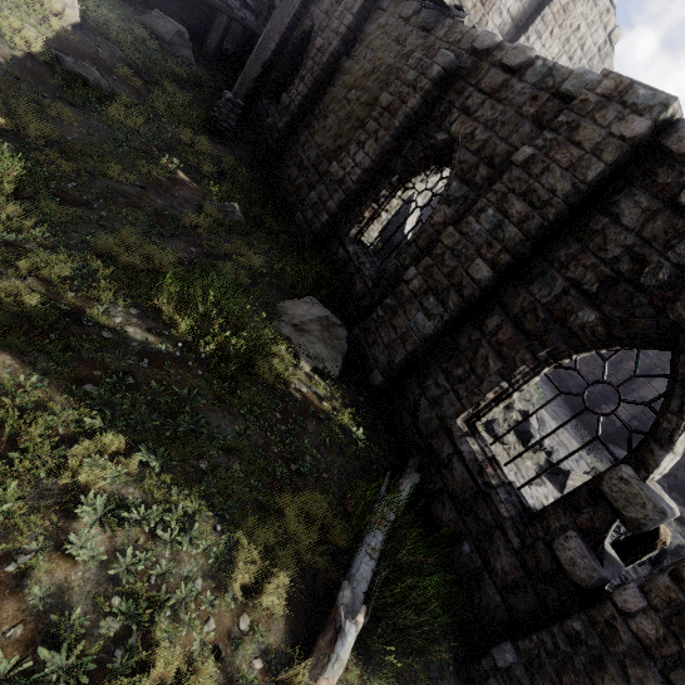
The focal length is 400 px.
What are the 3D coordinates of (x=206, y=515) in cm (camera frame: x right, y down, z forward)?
(-134, 169, 407)

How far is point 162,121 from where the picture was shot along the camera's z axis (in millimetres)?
11074

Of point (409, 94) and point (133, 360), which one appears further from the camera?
point (409, 94)

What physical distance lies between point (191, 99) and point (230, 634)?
15674 mm

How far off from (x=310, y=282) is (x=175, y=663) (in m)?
6.45

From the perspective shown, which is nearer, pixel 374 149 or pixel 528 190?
pixel 528 190

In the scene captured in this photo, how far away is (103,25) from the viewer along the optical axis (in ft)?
36.8

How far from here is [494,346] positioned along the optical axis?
6210 millimetres

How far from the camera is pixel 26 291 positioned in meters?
4.69

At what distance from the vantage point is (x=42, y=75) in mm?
8902

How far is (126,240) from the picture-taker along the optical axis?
20.9ft

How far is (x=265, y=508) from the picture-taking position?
453 cm

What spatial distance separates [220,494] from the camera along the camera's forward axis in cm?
419

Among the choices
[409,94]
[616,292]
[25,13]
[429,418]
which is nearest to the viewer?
[616,292]

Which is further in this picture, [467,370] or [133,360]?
[467,370]

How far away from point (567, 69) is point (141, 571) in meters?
8.83

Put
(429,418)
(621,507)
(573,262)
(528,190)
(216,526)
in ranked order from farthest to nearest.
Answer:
(429,418), (528,190), (573,262), (621,507), (216,526)

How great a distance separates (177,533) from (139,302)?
314 cm

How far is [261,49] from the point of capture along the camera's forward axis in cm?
1182

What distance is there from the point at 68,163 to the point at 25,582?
772 centimetres

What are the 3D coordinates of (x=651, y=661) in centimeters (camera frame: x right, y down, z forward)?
(303, 312, 397)

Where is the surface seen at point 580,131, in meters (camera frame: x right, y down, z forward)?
(3.46, -3.08, 5.62)

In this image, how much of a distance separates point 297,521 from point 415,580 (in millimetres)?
1492
